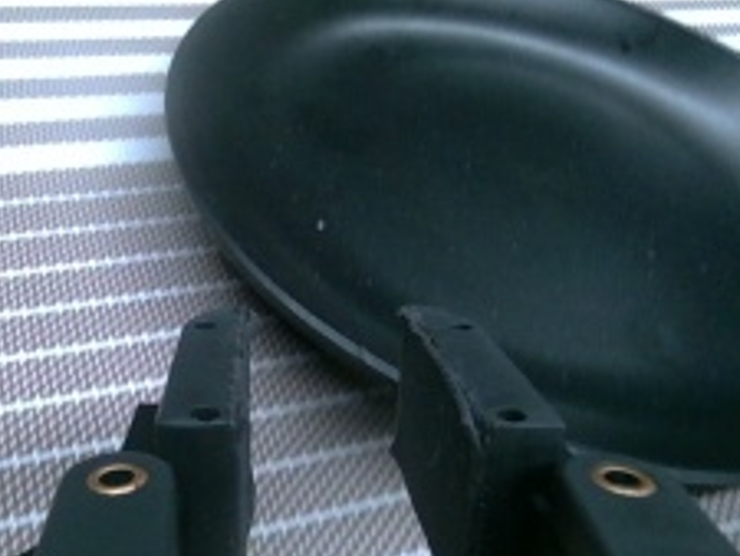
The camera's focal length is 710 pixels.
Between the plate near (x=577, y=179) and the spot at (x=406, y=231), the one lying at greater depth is the plate near (x=577, y=179).
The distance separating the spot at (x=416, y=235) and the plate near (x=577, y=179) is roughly 6.4 centimetres.
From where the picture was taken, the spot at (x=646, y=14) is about 27.7 centimetres away.
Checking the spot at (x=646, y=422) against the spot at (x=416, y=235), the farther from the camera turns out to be the spot at (x=416, y=235).
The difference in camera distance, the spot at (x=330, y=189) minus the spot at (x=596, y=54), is -7.9 centimetres.
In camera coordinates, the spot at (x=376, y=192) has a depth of 20.0 centimetres.
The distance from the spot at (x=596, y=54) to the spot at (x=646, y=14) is 2.3 centimetres.
